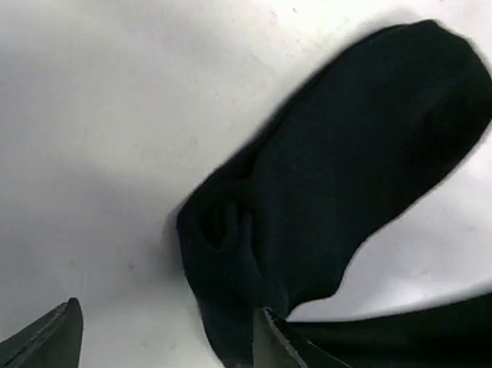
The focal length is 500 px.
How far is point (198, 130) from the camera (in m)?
0.166
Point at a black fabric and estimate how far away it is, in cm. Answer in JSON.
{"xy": [385, 121], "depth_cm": 20.2}
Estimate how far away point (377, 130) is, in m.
0.203
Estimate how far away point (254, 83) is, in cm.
16.9
